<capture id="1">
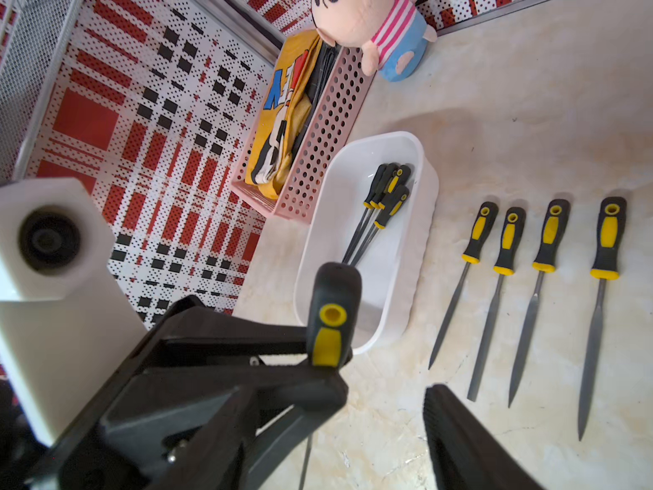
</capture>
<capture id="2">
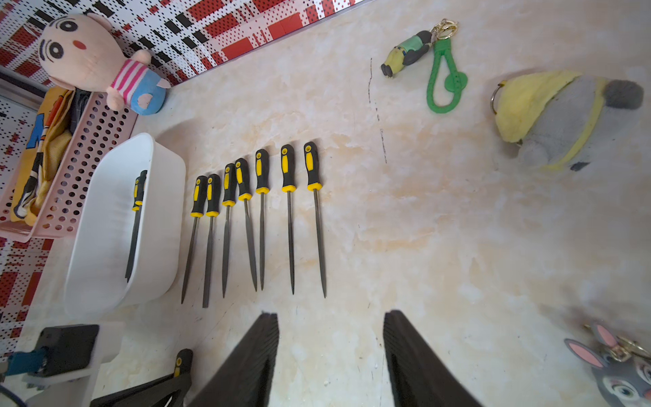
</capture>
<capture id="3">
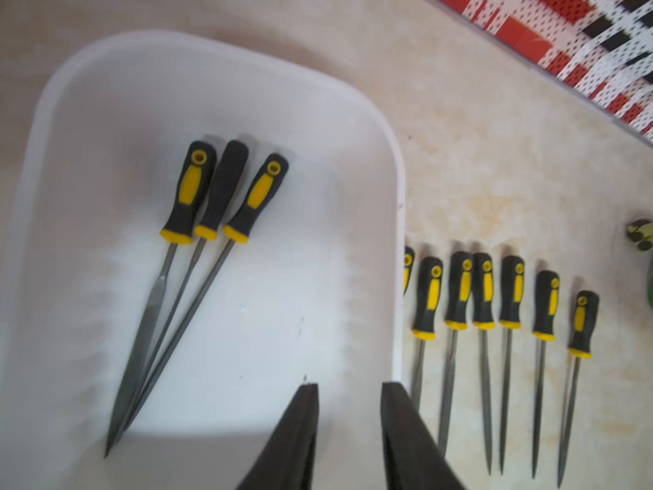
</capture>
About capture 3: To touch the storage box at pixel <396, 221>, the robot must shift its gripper 1.1 inches to the right, 1.1 inches up and 3.2 inches forward.
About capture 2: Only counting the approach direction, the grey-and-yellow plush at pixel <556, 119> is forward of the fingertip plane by 4.3 inches.
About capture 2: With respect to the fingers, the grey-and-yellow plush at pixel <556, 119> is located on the right.
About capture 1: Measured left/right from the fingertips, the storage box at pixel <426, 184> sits 3.8 inches to the right.
